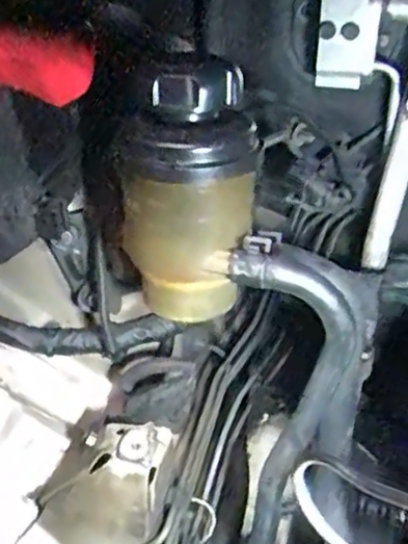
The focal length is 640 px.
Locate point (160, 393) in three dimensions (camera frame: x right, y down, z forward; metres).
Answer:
(-0.032, 0.089, 0.473)

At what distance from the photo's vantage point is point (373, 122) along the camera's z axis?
52.7 cm

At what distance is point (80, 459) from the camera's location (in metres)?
0.449

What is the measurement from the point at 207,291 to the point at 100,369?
0.574 ft

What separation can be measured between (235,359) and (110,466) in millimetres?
174

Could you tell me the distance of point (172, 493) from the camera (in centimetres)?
46.1

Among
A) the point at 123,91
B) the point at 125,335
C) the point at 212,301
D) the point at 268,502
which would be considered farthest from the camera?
the point at 125,335

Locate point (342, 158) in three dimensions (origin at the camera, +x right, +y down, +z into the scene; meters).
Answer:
(0.116, -0.096, 0.551)

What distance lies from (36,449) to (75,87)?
27.1 cm

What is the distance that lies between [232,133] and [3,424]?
0.277 meters

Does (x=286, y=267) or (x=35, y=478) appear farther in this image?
(x=35, y=478)

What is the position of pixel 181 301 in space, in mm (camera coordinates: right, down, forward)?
(-14, 18, 400)

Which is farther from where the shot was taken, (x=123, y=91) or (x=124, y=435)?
(x=124, y=435)

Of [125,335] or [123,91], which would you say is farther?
[125,335]

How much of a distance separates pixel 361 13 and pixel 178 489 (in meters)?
0.358

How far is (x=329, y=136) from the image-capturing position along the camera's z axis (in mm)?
567

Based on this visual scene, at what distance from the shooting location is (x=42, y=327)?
0.505 meters

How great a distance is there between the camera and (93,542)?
1.490 feet

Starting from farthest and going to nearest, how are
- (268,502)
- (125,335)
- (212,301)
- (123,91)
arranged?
(125,335), (268,502), (212,301), (123,91)

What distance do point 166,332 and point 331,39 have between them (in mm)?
254

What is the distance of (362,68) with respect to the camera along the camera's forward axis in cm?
48.3

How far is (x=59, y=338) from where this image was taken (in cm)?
49.7

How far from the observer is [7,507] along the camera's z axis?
0.464 metres
